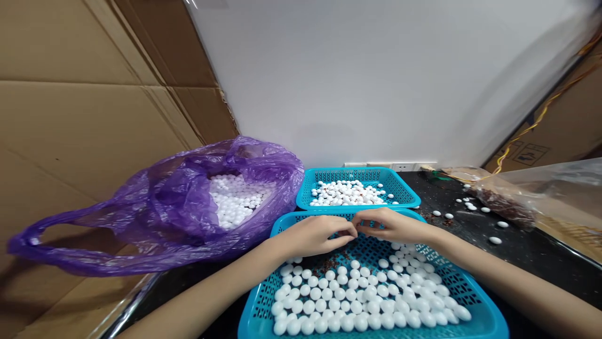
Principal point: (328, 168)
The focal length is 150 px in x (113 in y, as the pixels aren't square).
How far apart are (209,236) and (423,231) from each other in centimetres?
33.2

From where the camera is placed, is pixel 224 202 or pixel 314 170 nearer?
pixel 224 202

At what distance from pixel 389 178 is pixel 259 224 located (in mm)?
382

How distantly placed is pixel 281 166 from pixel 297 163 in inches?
1.61

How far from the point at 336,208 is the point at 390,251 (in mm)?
144

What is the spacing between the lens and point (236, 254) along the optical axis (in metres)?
0.25

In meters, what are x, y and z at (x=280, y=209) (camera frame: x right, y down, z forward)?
(-0.093, 0.105, 0.289)

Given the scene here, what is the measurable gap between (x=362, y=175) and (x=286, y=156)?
0.26m

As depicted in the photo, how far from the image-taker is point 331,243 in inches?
8.97

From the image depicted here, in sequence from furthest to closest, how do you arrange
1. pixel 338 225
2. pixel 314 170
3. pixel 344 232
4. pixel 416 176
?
pixel 416 176 > pixel 314 170 > pixel 344 232 > pixel 338 225

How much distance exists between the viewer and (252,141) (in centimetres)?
38.6

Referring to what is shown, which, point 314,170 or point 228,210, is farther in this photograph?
point 314,170

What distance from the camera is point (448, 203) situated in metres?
0.42

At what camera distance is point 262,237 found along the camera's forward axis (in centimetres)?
27.1

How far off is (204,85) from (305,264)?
1.777 ft

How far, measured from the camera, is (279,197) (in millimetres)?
297

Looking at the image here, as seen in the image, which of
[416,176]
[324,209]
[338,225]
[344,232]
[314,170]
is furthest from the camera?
[416,176]

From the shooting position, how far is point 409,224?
23.3 centimetres

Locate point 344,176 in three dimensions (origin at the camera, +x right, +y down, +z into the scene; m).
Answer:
(0.050, 0.036, 0.495)

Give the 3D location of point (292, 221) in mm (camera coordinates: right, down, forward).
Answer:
(-72, 139, 299)

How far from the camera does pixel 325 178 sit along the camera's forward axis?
0.49 metres

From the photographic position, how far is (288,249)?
0.21 metres

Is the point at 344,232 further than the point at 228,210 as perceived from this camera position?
No
